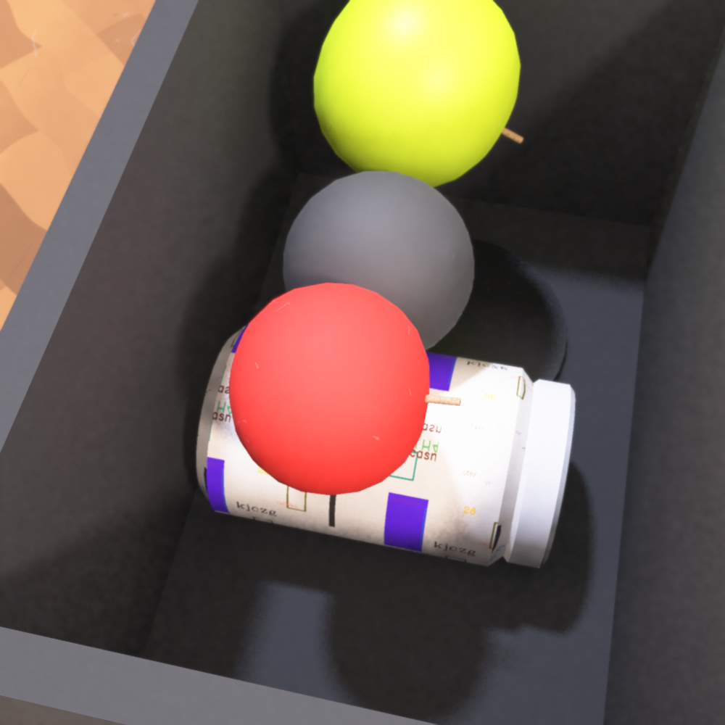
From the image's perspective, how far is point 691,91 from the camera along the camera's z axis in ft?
1.291

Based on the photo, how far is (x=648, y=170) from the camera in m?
0.437

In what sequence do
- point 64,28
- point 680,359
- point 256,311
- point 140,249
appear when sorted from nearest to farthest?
point 140,249 < point 680,359 < point 256,311 < point 64,28

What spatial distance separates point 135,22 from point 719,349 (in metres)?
0.406

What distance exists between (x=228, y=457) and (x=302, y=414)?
8.9 centimetres

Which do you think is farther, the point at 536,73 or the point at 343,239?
the point at 536,73

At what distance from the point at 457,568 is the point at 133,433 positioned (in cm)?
14.3

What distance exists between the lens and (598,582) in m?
0.384

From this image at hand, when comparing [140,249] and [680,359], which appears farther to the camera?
[680,359]

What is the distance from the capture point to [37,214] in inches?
19.23

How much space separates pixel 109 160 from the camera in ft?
0.912

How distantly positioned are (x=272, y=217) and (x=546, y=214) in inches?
5.21

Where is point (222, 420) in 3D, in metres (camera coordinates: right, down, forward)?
(-0.049, 0.020, 0.344)

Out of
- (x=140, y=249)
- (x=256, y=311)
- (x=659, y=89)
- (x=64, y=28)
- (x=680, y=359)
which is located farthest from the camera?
(x=64, y=28)

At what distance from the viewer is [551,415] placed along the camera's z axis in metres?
0.341

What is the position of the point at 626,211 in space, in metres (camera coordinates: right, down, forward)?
(0.125, -0.071, 0.463)

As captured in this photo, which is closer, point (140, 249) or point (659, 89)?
point (140, 249)

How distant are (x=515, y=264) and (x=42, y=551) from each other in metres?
0.264

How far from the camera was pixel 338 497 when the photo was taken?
1.127 feet

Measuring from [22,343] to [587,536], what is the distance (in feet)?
0.788

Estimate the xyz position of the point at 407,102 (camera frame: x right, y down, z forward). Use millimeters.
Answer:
(15, -86, 323)

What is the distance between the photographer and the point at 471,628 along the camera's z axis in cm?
37.6

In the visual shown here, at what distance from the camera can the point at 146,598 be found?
1.203 feet
